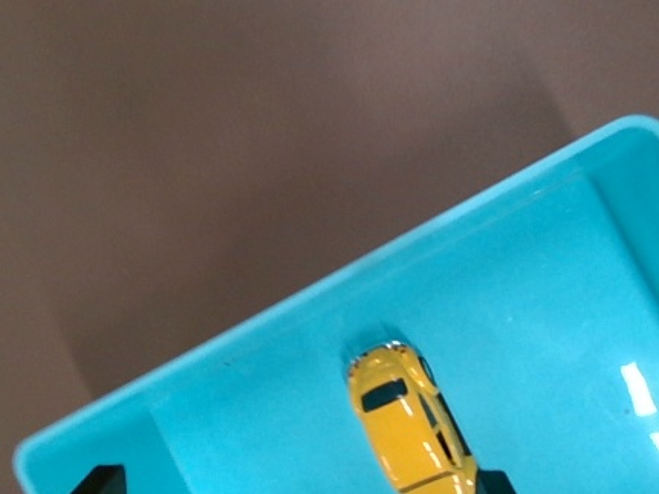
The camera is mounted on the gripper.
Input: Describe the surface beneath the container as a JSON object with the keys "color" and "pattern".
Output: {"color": "brown", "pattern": "plain"}
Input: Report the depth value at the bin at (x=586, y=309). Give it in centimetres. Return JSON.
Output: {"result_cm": 30.8}
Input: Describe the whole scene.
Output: A shiny yellow toy car with dark windows sits in a bright blue tray or bin, which rests on a plain brown surface. Dark gripper tips show at the bottom edge of the photo, one of them right beside the car. Light reflects off the bottom of the container at the right.
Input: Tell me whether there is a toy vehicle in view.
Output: Yes, a toy car is in view.
